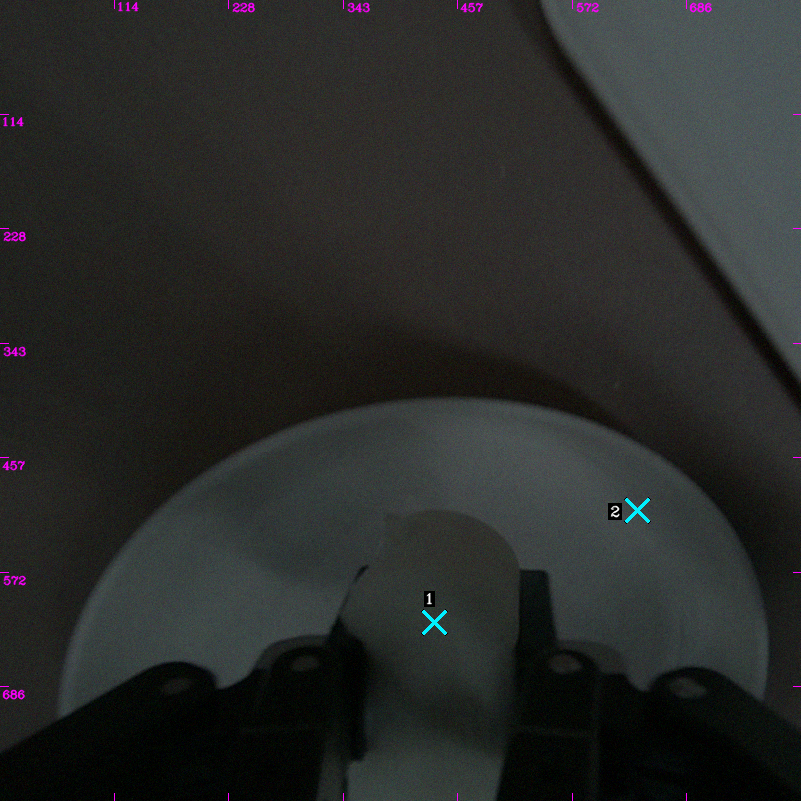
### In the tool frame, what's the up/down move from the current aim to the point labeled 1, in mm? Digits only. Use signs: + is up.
+21

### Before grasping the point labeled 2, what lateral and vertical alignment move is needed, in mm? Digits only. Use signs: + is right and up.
[+50, +19]

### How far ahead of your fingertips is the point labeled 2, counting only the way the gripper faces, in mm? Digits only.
37

